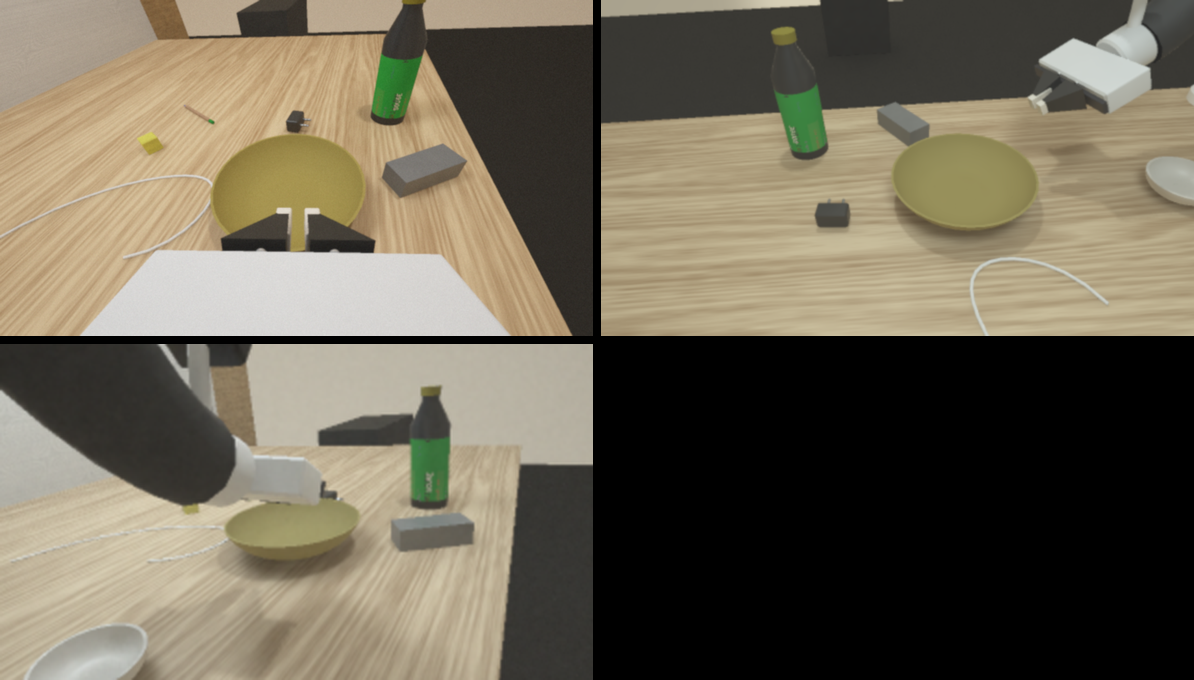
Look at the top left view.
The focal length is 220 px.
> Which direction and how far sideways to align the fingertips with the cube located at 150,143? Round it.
10 in to the left
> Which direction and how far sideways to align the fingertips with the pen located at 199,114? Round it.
8 in to the left
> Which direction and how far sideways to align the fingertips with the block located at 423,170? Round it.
6 in to the right
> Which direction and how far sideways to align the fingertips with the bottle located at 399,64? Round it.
6 in to the right
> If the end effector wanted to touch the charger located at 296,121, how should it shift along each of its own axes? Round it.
0 in to the left; 1 in up; 10 in forward
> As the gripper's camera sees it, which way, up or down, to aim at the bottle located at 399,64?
up
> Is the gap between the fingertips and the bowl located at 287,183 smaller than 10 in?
yes
